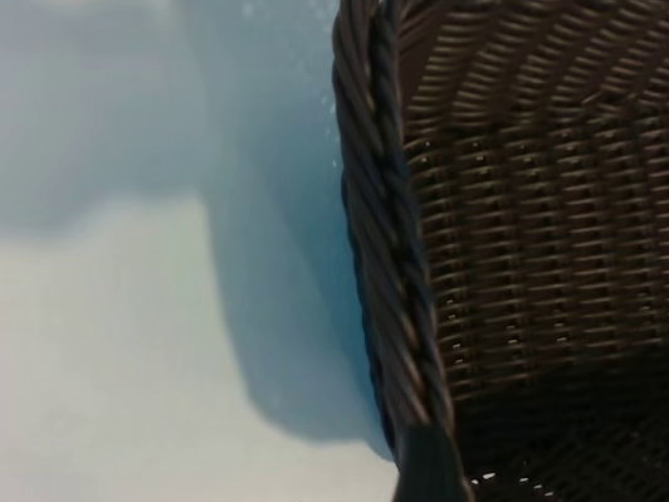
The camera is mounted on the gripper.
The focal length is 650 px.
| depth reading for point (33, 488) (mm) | 114 |
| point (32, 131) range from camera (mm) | 114 |
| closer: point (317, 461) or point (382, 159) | point (382, 159) |
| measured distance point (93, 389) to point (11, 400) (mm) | 13 |
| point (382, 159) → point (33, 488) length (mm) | 83 |
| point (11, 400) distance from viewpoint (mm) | 113 |
